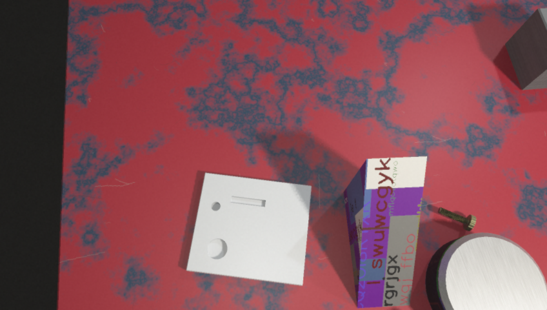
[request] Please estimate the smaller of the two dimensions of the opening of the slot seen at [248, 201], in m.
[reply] 0.006
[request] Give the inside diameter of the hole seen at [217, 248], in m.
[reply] 0.017
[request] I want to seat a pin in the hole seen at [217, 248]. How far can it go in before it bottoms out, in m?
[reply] 0.005
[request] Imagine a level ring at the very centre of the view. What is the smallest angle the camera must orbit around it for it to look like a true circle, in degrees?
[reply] 21
